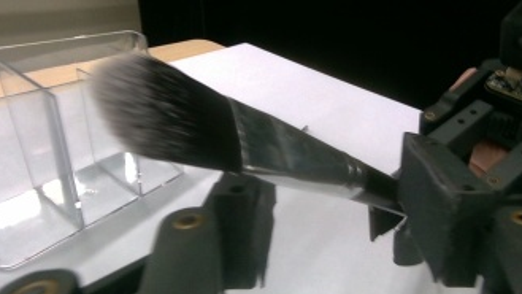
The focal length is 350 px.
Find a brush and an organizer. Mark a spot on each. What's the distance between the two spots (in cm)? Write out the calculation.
Brush: at (176, 123), depth ≈ 5.4 cm
Organizer: at (56, 175), depth ≈ 18.5 cm
Offset across the image ≈ 11.7 cm
Depth offset = 18.5 - 5.4 = 13.1 cm
Total distance = √(offset across the image² + depth offset²) = √(11.7² + 13.1²) = 17.6 cm
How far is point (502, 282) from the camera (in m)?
0.066
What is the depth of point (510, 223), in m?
0.067
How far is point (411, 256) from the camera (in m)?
0.133
